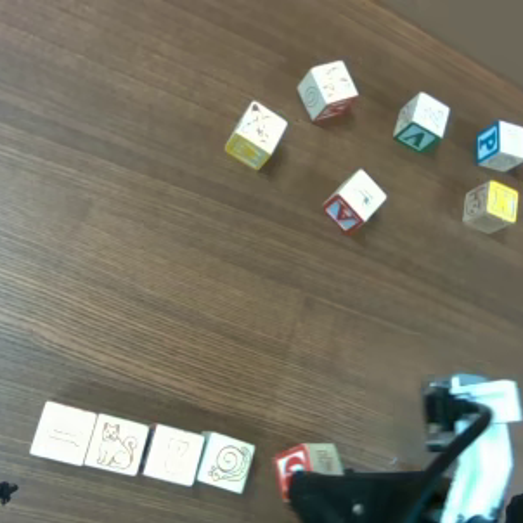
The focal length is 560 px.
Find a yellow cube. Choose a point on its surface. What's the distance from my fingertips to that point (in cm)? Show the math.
Where the fingertips would meet: pixel (251, 511), depth ≈ 9.5 cm
Yellow cube: pixel (490, 201), depth ≈ 45.2 cm
Forward = object depth − fingertip depth = 45.2 − 9.5 = 35.7 cm
Right of the fingertips ≈ 19.0 cm
Down from the fingertips ≈ -12.3 cm
Straight-line distance = √(forward² + right² + down²) = √(35.7² + 19.0² + (-12.3)²) = 42.3 cm
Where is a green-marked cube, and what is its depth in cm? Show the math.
Location: (421, 120)
Opposite edges: (400, 112), (443, 134)
Apparent size = √((443 − 400)² + (134 − 112)²) = 48 px
Actual size ≈ 3.9 cm
Depth = focal length × actual size / apparent size = 560 × 3.9 / 48 = 45.5 cm
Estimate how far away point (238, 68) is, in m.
0.429
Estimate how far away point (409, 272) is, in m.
0.448
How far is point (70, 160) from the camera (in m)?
0.372
